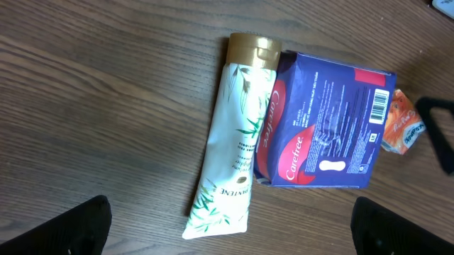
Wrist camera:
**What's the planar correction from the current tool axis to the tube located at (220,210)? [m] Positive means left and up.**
[+0.007, -0.101]

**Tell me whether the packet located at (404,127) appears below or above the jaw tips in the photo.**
above

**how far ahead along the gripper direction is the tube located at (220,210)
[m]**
0.098

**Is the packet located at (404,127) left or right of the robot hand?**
right

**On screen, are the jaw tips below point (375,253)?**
no

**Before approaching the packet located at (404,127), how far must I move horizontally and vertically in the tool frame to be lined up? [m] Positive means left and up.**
[-0.203, -0.041]

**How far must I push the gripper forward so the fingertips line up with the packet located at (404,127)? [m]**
0.165

